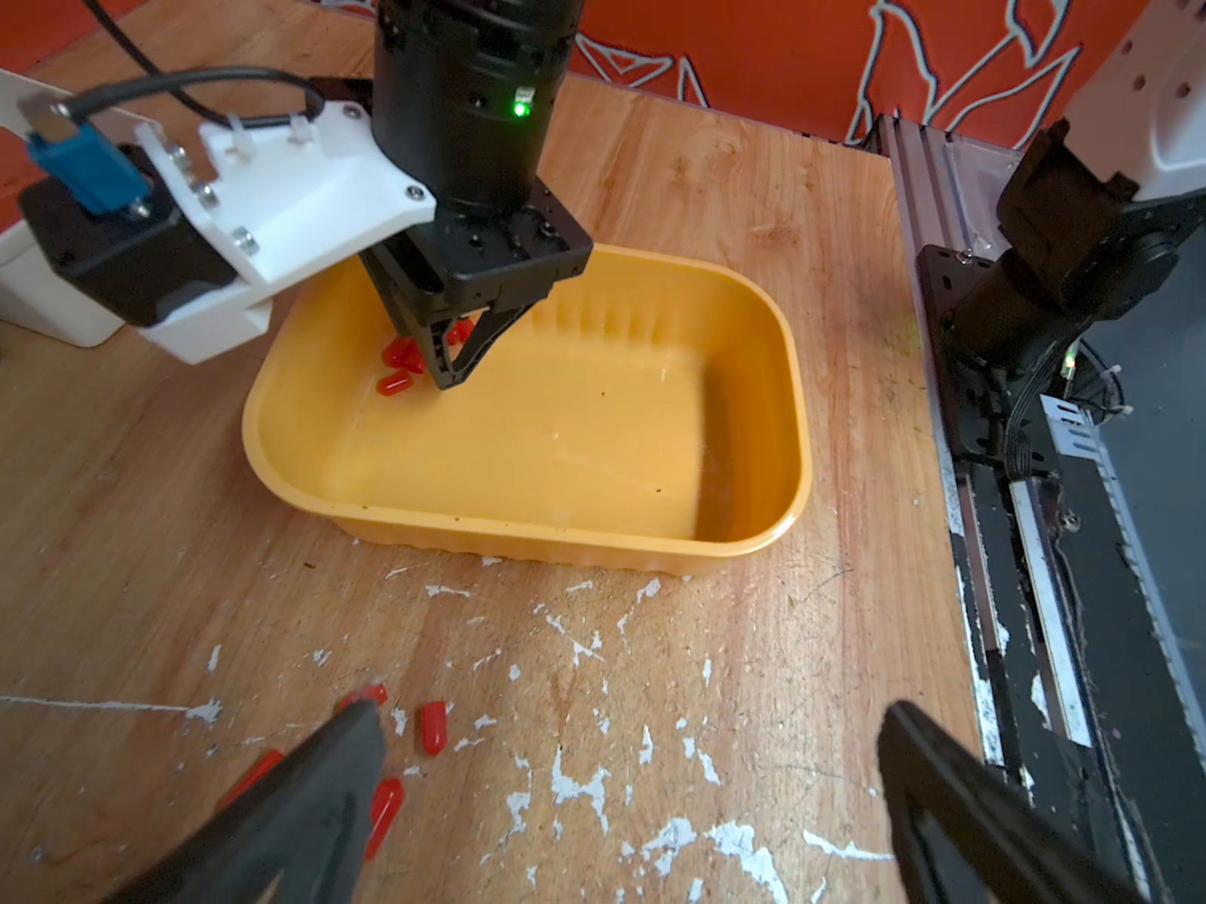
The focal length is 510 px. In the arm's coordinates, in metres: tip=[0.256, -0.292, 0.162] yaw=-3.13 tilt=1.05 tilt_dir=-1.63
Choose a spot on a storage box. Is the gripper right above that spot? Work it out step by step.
Storage box: pixel (597, 447)
Spot straight below the gripper: (581, 760)
Gap right in the picture ≈ 0.002 m
Gap up in the picture ≈ 0.146 m
Picture right, in the arm's axes = (cos(yaw), sin(yaw)) = (cos(-3.13), sin(-3.13)) = (-1.000, -0.012)
Picture up, in the arm's axes = (-sin(yaw), cos(yaw)) = (0.012, -1.000)
Move = gap right × picture right + gap up × picture up = 0.002 × (-1.000, -0.012) + 0.146 × (0.012, -1.000) = (0.000, -0.146) m
New position = tip + move = (0.256, -0.292) + (0.000, -0.146) = (0.256, -0.438) m
Distance to move = √(0.000² + (-0.146)²) = 0.146 m
Lined up (within 0.02 m)? 0.146 ≥ 0.02, so no
